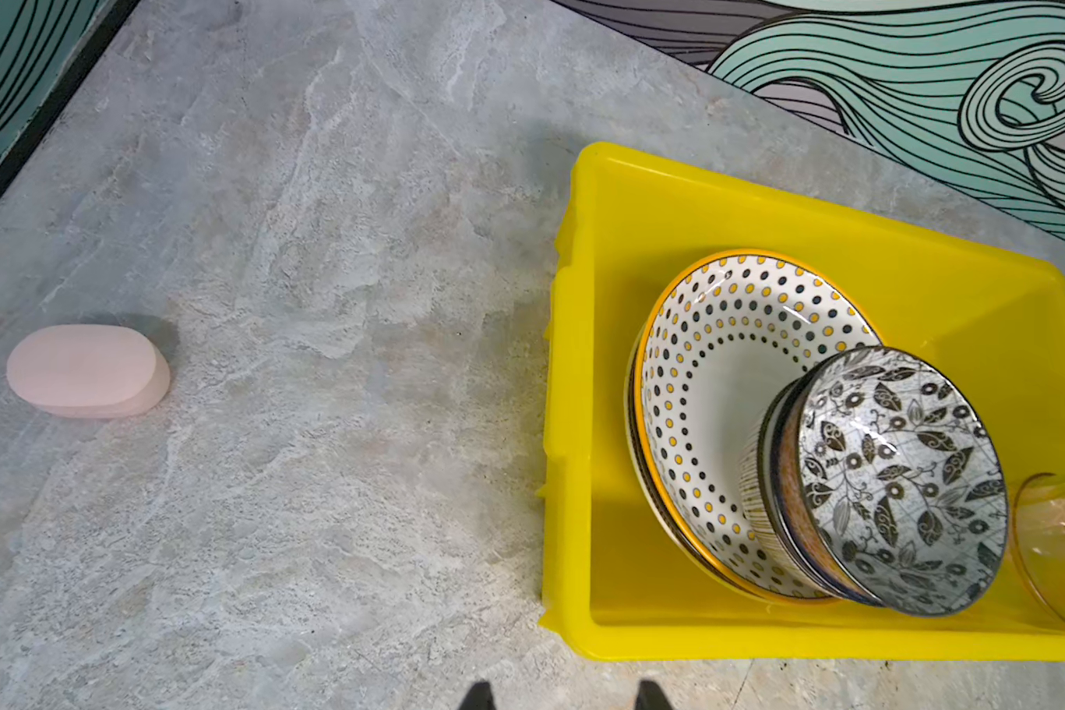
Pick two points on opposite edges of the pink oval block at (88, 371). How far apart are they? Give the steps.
Physical span ≈ 4.3 cm
Edge pixels: (88, 324), (88, 417)
Span in pixels = 417 - 324 = 93 px
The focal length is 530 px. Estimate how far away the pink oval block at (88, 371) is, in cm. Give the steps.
Distance = focal length * physical span / span in pixels = 530 * 4.3 / 93 = 24.5 cm
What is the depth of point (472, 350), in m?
0.337
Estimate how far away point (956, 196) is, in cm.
52.7
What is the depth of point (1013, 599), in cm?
28.4
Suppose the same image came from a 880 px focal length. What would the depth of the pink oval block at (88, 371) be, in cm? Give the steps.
Distance = focal length * physical span / span in pixels = 880 * 4.3 / 93 = 40.7 cm
